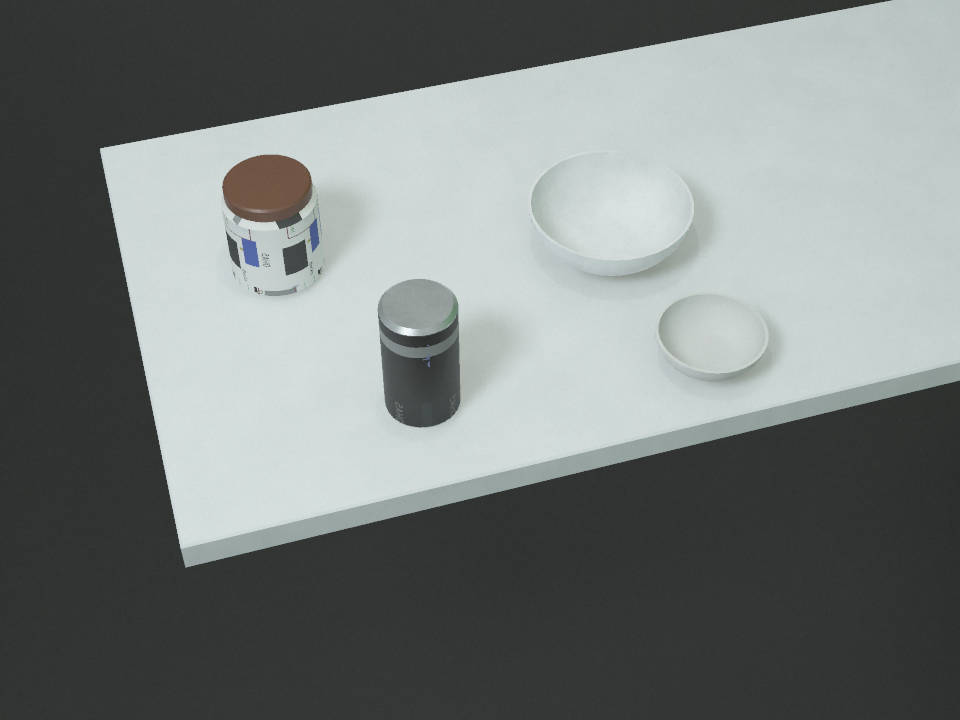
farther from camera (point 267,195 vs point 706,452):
point 706,452
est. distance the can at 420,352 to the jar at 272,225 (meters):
0.21
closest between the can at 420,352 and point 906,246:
can at 420,352
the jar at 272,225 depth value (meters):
1.35
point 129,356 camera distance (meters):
2.28
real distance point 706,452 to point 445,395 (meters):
0.93
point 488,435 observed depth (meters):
1.30
